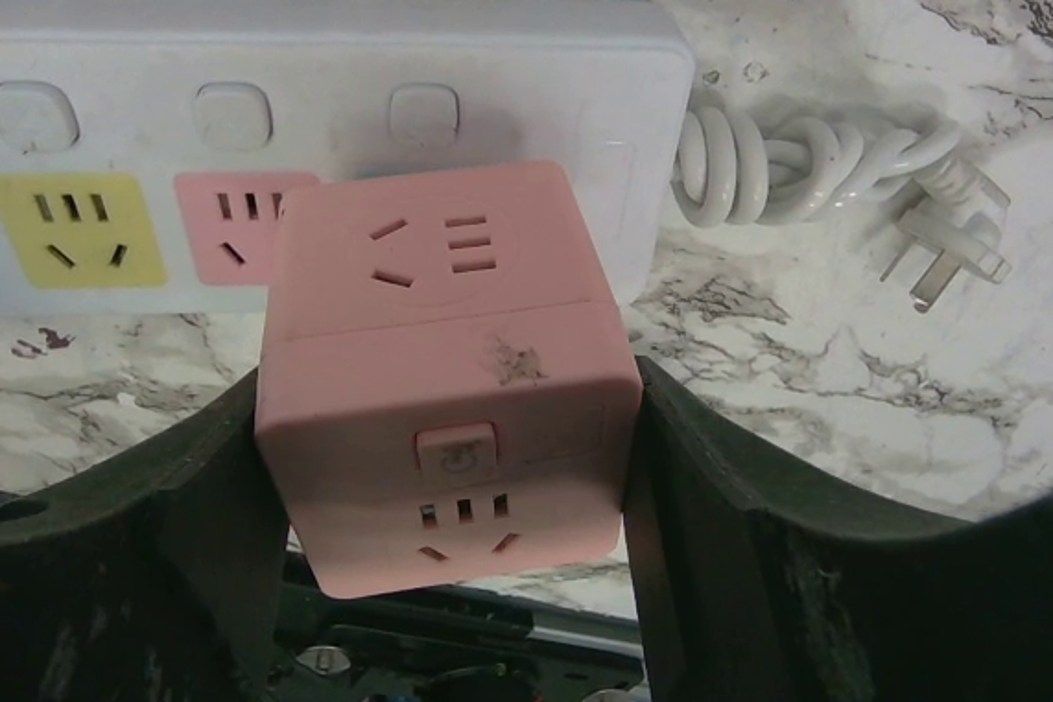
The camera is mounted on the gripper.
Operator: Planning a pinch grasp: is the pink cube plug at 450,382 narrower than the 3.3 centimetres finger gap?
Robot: no
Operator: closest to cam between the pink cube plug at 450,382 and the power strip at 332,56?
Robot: the pink cube plug
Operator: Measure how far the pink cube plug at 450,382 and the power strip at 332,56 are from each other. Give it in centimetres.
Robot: about 8.2 centimetres
